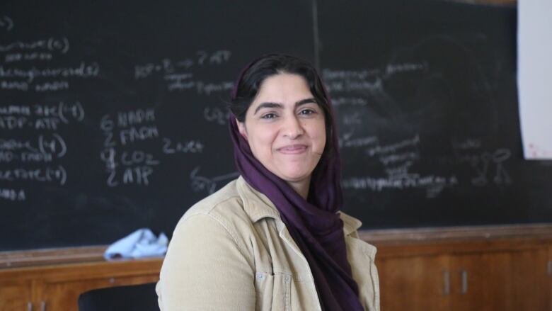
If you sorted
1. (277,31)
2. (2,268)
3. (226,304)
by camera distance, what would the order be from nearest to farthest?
(226,304) → (2,268) → (277,31)

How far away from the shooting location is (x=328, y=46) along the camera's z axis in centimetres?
274

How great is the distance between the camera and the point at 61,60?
2.33 metres

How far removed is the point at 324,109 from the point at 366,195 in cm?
157

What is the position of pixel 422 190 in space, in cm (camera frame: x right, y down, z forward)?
(91, 22, 289)

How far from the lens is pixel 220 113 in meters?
2.57

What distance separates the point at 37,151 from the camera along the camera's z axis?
230cm

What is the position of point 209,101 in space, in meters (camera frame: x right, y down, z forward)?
(-0.37, -0.30, 2.55)

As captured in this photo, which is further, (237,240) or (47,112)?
(47,112)

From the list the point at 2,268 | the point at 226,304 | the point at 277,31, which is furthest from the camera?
the point at 277,31

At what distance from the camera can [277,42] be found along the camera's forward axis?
2662 mm

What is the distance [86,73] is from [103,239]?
33.7 inches

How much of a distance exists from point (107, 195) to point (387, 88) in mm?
1725

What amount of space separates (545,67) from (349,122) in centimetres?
142

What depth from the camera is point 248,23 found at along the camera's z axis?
2619 millimetres

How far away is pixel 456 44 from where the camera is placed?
2.97 metres

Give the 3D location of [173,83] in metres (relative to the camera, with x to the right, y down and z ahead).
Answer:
(-0.56, -0.39, 2.50)

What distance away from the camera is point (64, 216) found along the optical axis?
2.33 m

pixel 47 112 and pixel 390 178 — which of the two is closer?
pixel 47 112

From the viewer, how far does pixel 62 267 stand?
220cm

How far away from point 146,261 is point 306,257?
131cm

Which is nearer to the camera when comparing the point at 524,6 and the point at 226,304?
the point at 226,304

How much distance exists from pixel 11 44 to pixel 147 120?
74 centimetres
